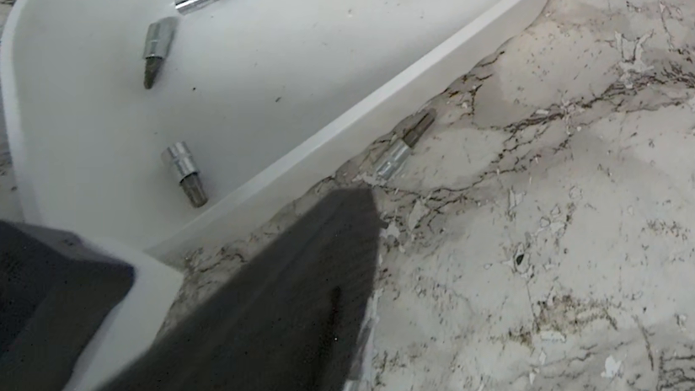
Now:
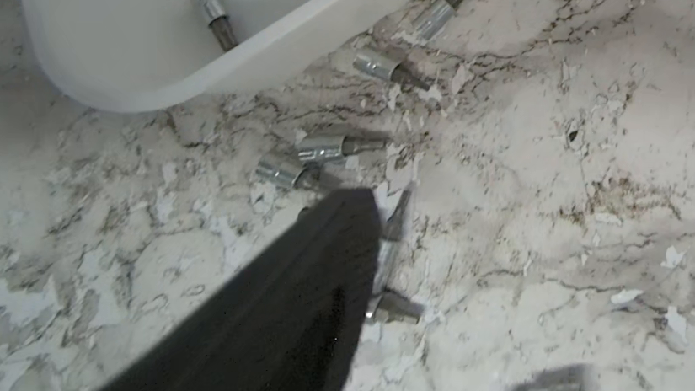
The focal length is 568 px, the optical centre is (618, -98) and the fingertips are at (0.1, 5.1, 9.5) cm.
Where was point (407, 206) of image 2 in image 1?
[366, 344]
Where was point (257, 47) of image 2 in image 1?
[239, 201]
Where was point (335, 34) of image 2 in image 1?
[304, 180]
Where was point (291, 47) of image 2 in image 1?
[266, 198]
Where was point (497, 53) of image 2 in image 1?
[450, 187]
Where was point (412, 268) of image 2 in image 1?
out of view
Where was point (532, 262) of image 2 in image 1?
[484, 386]
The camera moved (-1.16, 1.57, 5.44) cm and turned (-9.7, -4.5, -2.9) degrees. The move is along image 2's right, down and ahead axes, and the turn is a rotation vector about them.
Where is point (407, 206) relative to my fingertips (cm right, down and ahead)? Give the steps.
Same point in image 1: (366, 344)
Lens distortion: small, but non-square pixels can throw off triangulation
Estimated depth ≈ 23.2 cm
Right of the camera ≈ -8.7 cm
Down from the camera ≈ 11.6 cm
From the fingertips = (right, down, depth) − fingertips = (-8.7, 11.6, 23.2) − (0.1, 5.1, 9.5) = (-8.8, 6.5, 13.7) cm
Would the fingertips close on that exact spot? no
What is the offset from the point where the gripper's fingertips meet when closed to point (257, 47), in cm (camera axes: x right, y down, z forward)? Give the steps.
Same point in image 1: (239, 201)
Lens distortion: small
Without the rotation = (239, 201) rotated by (9.7, 4.5, 2.9) degrees = (312, 61)
Shift in x = 312 − 257 = 55 px
Pixels from centre = 312 − 618 = -306 px
Depth = (focal length × move right − pixels from centre × move ahead) / shift = (568 × (-1.16) − (-306) × 5.44) / 55 = (-658.88 − (-1664.64)) / 55 = 1005.76 / 55 = 18.3 cm
Right of the camera ≈ -11.7 cm
Down from the camera ≈ 4.3 cm
From the fingertips = (right, down, depth) − fingertips = (-11.7, 4.3, 18.3) − (0.1, 5.1, 9.5) = (-11.8, -0.8, 8.8) cm
Would the fingertips close on that exact spot? no
